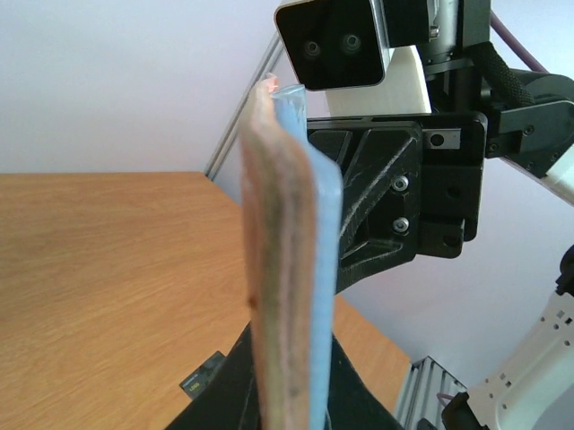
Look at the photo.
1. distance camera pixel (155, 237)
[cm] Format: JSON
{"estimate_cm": 63.4}
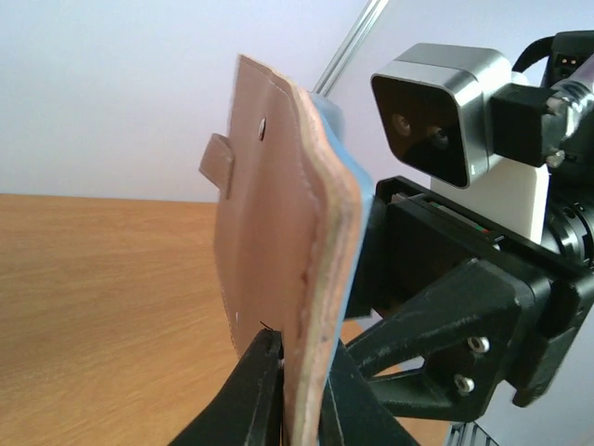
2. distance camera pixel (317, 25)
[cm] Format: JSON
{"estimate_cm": 77.5}
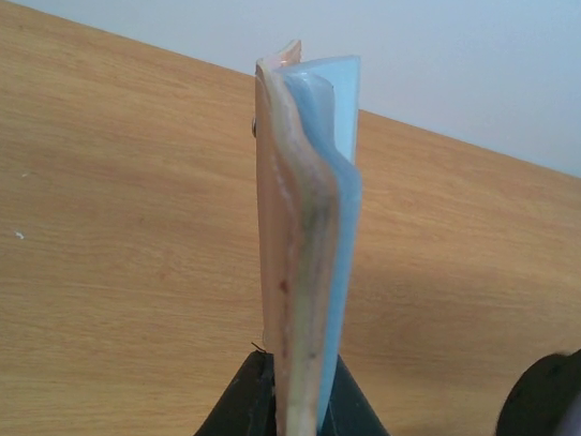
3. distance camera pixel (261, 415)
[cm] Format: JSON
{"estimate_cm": 6.8}
